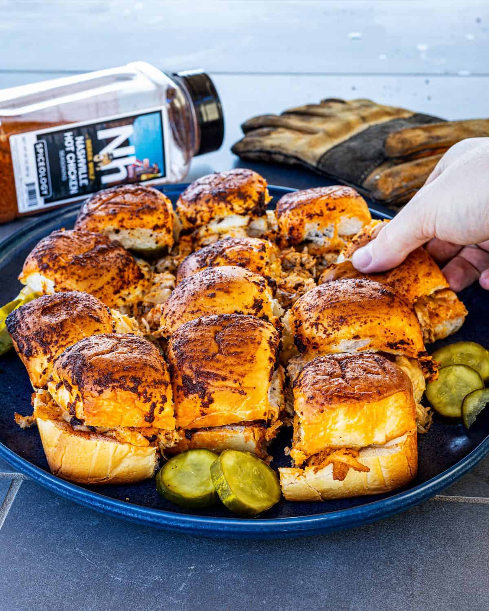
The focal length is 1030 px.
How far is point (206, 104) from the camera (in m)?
0.761
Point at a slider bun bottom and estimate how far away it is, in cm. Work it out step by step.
Location: (355, 482)
Edges: (282, 492), (417, 459)
Size in pixels = sqrt((417 - 282)^2 + (492 - 459)^2) = 139 px
True size ≈ 5.8 cm
Distance from the camera = focal length * true size / size in pixels = 1030 * 5.8 / 139 = 43.0 cm
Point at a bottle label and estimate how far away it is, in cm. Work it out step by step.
Location: (89, 157)
Edges: (15, 176), (167, 139)
Size in pixels = sqrt((167 - 15)^2 + (176 - 139)^2) = 156 px
True size ≈ 10.6 cm
Distance from the camera = focal length * true size / size in pixels = 1030 * 10.6 / 156 = 70.0 cm
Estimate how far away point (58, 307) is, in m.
0.490
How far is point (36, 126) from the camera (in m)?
0.691
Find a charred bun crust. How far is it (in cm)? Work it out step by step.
Location: (355, 319)
Edges: (289, 313), (420, 328)
Size in pixels = sqrt((420 - 289)^2 + (328 - 313)^2) = 132 px
True size ≈ 6.2 cm
Distance from the camera = focal length * true size / size in pixels = 1030 * 6.2 / 132 = 48.4 cm
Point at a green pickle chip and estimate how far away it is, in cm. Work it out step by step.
Location: (245, 482)
Edges: (217, 459), (272, 506)
Size in pixels = sqrt((272 - 217)^2 + (506 - 459)^2) = 72 px
True size ≈ 3.0 cm
Distance from the camera = focal length * true size / size in pixels = 1030 * 3.0 / 72 = 42.9 cm
